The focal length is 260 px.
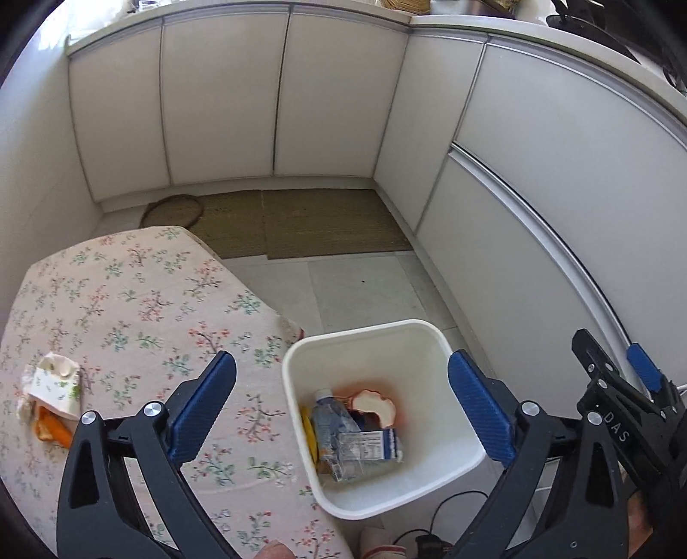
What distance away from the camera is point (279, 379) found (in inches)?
11.02

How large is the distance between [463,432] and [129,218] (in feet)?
3.954

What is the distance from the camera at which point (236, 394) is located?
0.256 m

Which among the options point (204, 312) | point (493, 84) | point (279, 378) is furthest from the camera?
point (493, 84)

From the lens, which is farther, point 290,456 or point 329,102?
point 329,102

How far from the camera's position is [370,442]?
1.303 feet

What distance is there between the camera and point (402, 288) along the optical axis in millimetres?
768

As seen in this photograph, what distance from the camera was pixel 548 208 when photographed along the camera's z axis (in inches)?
13.80

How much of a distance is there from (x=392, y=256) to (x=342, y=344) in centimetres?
56.3

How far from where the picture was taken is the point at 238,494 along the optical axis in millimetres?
183

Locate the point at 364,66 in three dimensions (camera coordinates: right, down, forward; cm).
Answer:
(7.1, -71.1, 66.2)

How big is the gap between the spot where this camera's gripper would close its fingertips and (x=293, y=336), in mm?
260

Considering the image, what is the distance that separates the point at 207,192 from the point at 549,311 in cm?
111.9

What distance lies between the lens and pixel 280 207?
3.034ft

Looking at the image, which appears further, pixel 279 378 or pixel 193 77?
pixel 193 77

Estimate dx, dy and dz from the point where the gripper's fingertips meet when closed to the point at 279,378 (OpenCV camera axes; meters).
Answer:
(-0.072, 0.075, 0.151)

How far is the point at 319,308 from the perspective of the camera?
673mm

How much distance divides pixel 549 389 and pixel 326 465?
17.33 inches

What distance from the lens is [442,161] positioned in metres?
0.616

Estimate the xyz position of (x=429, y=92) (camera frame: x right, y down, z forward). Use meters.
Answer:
(0.249, -0.544, 0.594)

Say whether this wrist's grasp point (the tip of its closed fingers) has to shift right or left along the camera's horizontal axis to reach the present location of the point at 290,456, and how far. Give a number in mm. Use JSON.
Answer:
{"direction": "left", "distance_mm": 52}

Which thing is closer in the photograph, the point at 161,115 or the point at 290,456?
the point at 290,456

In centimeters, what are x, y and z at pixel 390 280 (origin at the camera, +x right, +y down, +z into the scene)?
(14.1, -0.2, 78.0)

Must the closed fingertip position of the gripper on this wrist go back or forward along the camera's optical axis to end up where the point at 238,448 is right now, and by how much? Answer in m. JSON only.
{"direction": "forward", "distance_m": 0.086}

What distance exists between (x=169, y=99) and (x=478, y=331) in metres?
1.117

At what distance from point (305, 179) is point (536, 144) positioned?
0.832m

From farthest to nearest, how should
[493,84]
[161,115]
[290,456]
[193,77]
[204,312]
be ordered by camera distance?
[161,115]
[193,77]
[493,84]
[204,312]
[290,456]
